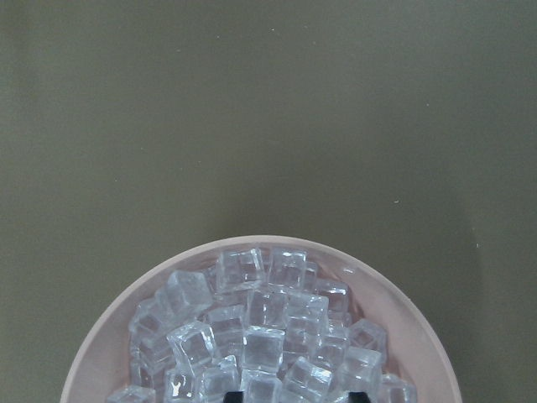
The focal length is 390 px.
**check: width of the ice @ x=263, y=343 < 50 mm?**
yes

